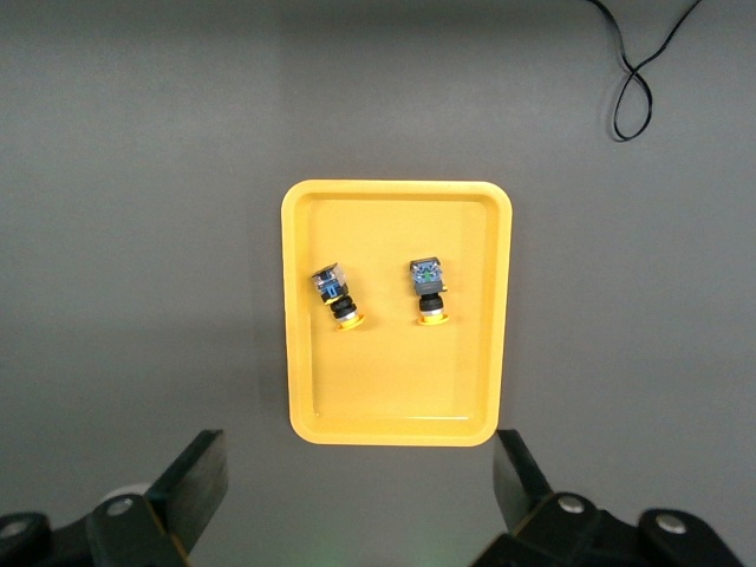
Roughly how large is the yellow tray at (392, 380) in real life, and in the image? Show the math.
True span ≈ 33.7 cm
Edges: (393, 444), (397, 181)
Apparent span = √((397 - 393)² + (444 - 181)²) = 263 px
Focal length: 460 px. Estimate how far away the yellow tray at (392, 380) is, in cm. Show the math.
Depth = focal length × true span / apparent span = 460 × 33.7 / 263 = 58.9 cm
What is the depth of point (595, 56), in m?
0.510
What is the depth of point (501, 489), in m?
0.137
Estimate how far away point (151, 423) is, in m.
0.624
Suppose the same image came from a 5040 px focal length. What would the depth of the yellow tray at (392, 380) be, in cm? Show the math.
Depth = focal length × true span / apparent span = 5040 × 33.7 / 263 = 645.8 cm
